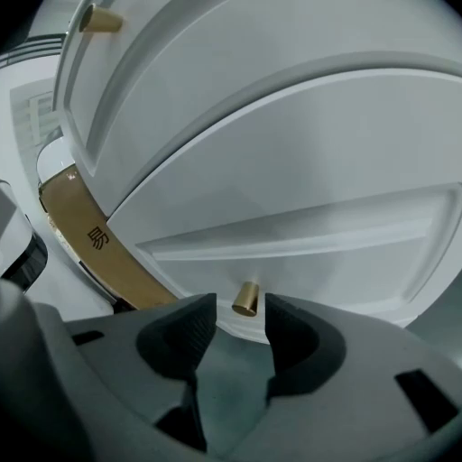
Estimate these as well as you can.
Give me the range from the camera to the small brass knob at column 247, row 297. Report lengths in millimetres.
about 90 mm
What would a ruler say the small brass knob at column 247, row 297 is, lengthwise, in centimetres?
about 2.4 cm
